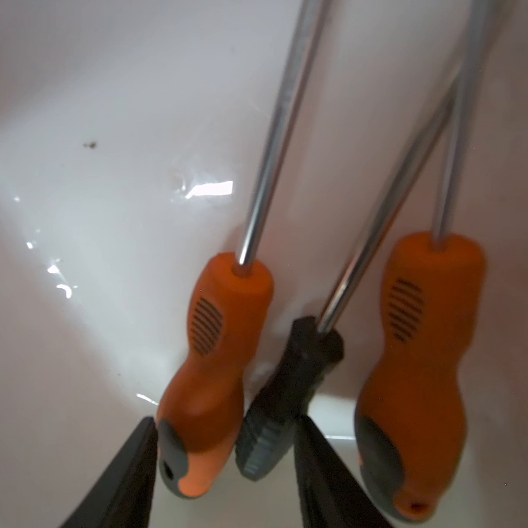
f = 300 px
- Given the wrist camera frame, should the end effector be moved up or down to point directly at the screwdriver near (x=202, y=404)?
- up
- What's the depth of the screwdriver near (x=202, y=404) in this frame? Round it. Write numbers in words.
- nine centimetres
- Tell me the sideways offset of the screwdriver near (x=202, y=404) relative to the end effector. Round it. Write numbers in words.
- left: one centimetre
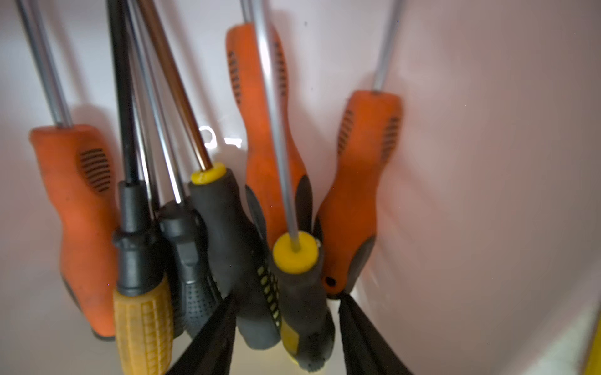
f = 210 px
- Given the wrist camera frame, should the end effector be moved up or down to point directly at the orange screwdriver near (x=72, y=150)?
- up
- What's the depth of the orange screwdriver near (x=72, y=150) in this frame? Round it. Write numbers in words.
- eight centimetres
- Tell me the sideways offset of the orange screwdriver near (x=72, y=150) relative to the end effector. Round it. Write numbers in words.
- left: nine centimetres
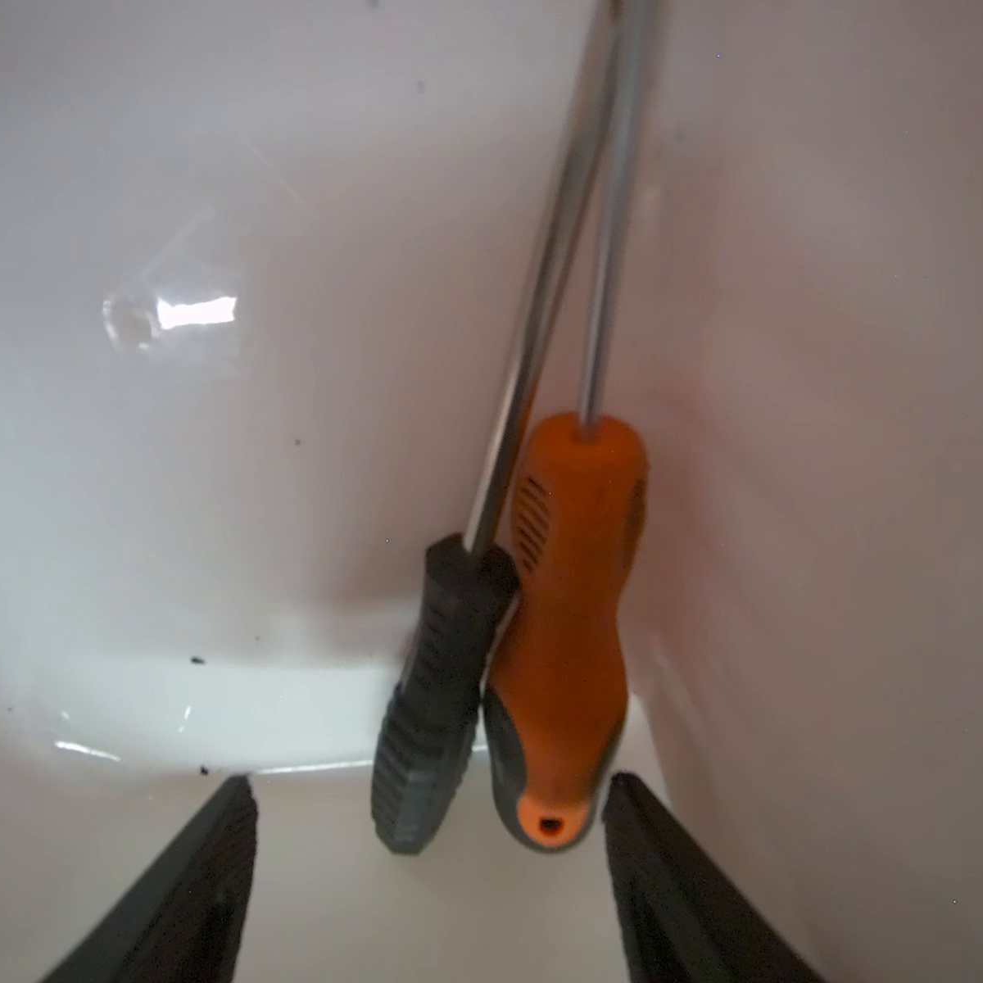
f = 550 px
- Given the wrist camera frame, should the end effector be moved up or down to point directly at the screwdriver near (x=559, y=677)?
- up
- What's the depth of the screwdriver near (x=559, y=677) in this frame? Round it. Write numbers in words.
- nine centimetres
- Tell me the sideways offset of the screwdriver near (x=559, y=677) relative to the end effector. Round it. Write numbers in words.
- right: two centimetres
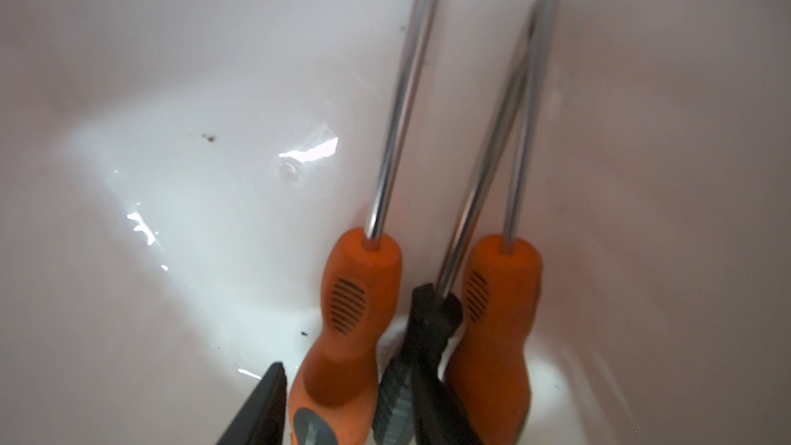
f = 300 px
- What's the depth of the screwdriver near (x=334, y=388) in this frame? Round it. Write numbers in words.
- nine centimetres
